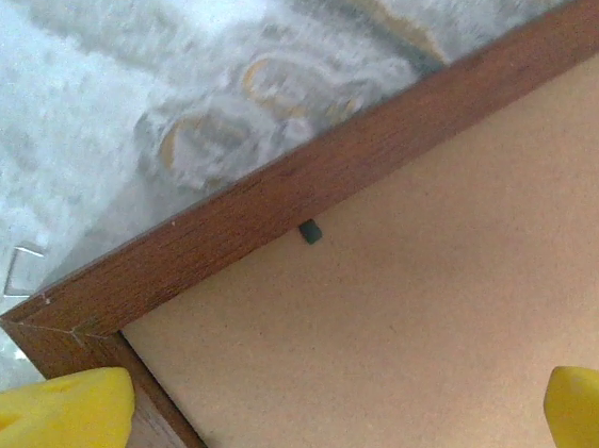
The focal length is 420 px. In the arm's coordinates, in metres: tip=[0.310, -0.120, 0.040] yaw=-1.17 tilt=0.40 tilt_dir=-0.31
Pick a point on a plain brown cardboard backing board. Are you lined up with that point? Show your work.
Plain brown cardboard backing board: at (382, 355)
Going straight down, the gripper lands at: (314, 344)
Gap right in the picture ≈ 0.021 m
Gap up in the picture ≈ -0.005 m
Picture right, in the arm's axes = (cos(yaw), sin(yaw)) = (cos(-1.17), sin(-1.17)) = (0.390, -0.921)
Picture up, in the arm's axes = (-sin(yaw), cos(yaw)) = (0.921, 0.390)
Move = gap right · picture right + gap up · picture up = 0.021 · (0.390, -0.921) + (-0.005) · (0.921, 0.390) = (0.004, -0.021) m
Target = tip + move = (0.310, -0.120) + (0.004, -0.021) = (0.314, -0.141) m
Distance to move = √(0.004² + (-0.021)²) = 0.021 m
Lined up (within 0.02 m)? 0.021 ≥ 0.02, so no
